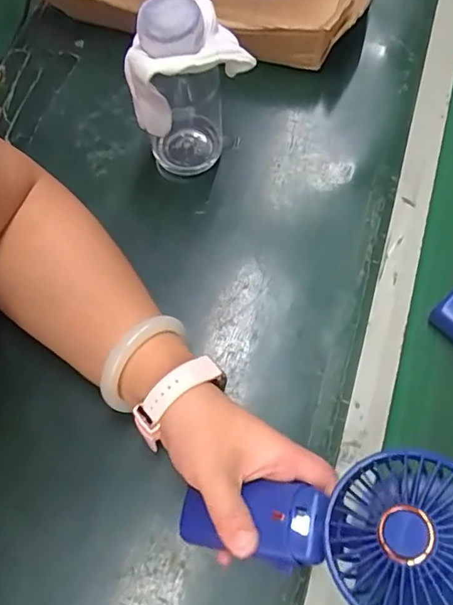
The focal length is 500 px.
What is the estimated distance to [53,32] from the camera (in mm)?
499

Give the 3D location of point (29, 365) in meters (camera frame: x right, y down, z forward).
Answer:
(-0.149, 0.048, 0.379)

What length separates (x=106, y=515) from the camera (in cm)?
36.2

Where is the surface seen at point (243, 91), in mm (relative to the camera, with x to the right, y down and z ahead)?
(17, -210, 499)

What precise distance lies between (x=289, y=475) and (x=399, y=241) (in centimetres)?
23.4

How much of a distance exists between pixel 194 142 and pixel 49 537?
1.106 feet

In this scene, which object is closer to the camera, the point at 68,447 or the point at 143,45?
the point at 143,45

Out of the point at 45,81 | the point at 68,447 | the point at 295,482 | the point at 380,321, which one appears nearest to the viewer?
the point at 295,482

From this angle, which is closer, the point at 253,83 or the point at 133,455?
the point at 133,455

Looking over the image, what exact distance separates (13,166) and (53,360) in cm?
14.4

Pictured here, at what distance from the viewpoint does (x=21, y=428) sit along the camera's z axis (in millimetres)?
371

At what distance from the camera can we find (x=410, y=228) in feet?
1.44

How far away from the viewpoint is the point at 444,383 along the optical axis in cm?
43.3

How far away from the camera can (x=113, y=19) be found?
0.45m

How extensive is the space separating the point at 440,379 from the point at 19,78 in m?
0.48

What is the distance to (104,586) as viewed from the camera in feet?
1.13

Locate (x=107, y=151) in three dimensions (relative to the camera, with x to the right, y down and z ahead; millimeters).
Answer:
(-110, -139, 461)

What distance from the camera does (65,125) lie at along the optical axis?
1.484 feet

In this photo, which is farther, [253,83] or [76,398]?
[253,83]

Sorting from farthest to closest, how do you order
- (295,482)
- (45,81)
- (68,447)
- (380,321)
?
1. (45,81)
2. (380,321)
3. (68,447)
4. (295,482)

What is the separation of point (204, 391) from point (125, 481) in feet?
0.35

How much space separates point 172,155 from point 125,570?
0.33 meters

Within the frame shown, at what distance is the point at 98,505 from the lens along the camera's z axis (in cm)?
36.4
